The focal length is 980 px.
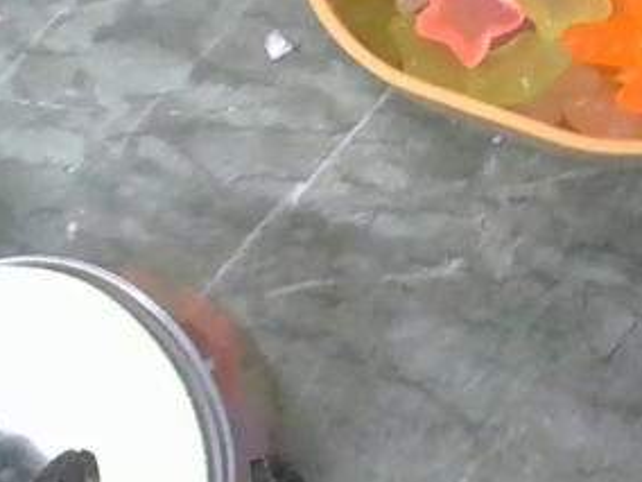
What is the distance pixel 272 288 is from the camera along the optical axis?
0.237m

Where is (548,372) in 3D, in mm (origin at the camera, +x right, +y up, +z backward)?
(50, -30, -225)

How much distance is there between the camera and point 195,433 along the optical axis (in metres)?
0.173

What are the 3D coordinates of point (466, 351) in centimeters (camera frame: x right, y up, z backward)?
(3.3, -2.6, -22.8)

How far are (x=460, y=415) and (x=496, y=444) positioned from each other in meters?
0.010

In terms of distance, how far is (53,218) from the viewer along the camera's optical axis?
24.9 centimetres

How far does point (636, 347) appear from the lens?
0.221 metres

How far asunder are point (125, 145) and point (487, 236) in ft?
0.297

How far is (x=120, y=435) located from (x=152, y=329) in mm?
20

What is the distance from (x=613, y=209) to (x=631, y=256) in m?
0.011

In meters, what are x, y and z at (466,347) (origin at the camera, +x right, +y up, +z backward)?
(0.033, -0.025, -0.228)

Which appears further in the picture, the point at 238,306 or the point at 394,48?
the point at 238,306

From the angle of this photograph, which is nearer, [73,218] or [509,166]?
[509,166]

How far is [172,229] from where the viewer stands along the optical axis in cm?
24.2

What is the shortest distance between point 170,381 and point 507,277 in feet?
0.288

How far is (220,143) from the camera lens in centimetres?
24.0

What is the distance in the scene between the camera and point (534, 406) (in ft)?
0.738

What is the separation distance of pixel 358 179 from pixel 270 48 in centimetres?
3.8

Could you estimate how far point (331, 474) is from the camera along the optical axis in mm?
234

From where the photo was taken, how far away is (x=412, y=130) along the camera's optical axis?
231 millimetres
